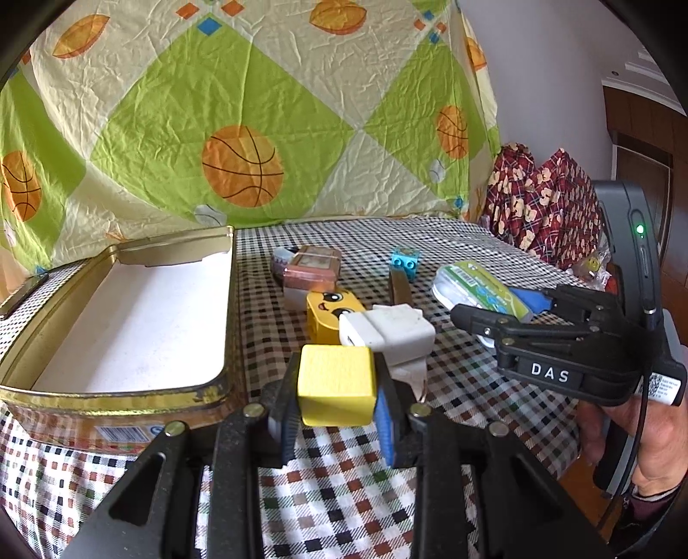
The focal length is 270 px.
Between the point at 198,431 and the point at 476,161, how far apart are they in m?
0.907

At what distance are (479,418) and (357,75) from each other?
2.001 ft

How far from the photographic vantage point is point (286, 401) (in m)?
0.082

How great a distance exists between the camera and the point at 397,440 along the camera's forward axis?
6.8cm

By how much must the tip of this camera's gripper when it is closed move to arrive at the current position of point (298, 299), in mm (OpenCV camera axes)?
(-32, -30, 91)

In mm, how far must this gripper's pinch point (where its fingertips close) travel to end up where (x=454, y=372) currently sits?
100

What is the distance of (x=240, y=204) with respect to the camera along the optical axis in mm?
447

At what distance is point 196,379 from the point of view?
0.148 metres

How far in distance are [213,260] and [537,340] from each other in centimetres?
35.7

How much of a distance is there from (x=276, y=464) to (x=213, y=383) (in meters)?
0.044

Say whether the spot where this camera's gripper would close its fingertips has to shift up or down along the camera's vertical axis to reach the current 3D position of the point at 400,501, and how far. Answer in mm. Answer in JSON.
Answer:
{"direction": "down", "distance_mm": 63}

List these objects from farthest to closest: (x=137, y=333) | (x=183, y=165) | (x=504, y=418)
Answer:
(x=183, y=165), (x=137, y=333), (x=504, y=418)

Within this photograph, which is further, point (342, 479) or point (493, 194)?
point (493, 194)

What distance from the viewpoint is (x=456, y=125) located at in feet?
1.826

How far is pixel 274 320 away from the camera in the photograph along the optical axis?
0.737 feet

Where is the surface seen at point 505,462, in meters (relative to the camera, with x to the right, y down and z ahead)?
(0.046, 0.045, 0.049)

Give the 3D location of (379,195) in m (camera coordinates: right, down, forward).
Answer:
(0.098, -0.226, 0.568)

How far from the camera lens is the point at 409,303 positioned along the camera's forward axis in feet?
0.725

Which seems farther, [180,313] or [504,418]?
[180,313]

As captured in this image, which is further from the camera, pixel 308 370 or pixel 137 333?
pixel 137 333

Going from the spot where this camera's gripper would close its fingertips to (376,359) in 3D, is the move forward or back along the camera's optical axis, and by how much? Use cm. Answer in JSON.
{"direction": "back", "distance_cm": 2.1}

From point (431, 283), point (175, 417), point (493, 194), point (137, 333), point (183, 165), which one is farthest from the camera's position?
point (493, 194)

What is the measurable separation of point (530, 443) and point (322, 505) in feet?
0.423

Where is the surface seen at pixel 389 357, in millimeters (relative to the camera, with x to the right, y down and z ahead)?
(29, 35, 137)

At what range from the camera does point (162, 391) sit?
0.274 feet

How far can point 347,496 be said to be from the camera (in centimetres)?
9.7

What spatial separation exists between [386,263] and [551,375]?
0.286 m
